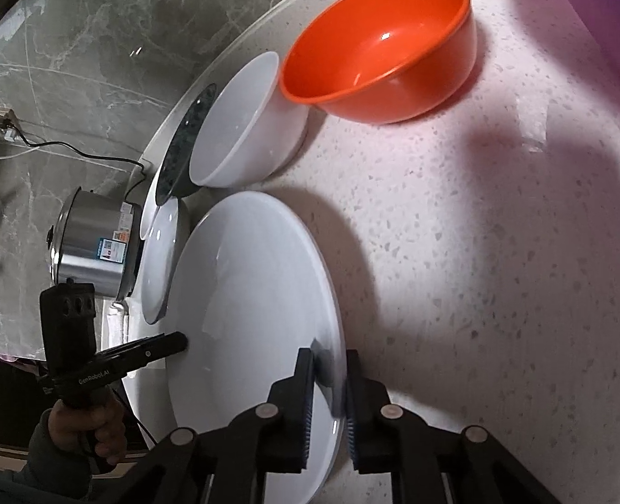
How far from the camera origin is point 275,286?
0.17 meters

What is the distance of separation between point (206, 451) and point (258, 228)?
0.432ft

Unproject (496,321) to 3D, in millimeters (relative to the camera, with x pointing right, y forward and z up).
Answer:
(72, 89, -25)

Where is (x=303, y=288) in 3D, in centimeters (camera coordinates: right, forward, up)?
(-0.3, 14.1, -1.8)

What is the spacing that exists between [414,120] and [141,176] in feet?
2.42

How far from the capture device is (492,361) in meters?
0.09

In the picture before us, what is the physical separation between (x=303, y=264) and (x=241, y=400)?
0.393ft

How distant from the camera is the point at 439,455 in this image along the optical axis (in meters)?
0.06

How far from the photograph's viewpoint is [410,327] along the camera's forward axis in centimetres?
11.5

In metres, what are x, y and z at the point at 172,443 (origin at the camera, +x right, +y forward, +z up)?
(-0.039, 0.057, -0.050)

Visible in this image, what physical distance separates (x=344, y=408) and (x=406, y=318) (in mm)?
48

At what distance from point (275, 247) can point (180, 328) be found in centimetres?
14.6

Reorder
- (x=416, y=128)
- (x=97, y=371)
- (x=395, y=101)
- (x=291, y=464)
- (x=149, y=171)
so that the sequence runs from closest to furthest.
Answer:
(x=291, y=464)
(x=395, y=101)
(x=416, y=128)
(x=97, y=371)
(x=149, y=171)

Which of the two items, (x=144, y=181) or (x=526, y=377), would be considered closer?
(x=526, y=377)

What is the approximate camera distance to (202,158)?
8.94 inches

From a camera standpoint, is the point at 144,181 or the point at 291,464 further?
the point at 144,181

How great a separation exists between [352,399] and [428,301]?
0.182 feet

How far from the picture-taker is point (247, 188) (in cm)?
23.9

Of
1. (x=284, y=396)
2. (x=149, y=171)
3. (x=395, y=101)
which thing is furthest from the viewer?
(x=149, y=171)

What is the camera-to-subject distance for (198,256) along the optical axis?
0.23m

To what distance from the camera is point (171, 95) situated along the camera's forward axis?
33.8 centimetres

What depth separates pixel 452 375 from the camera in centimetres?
9.6

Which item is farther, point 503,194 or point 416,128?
point 416,128
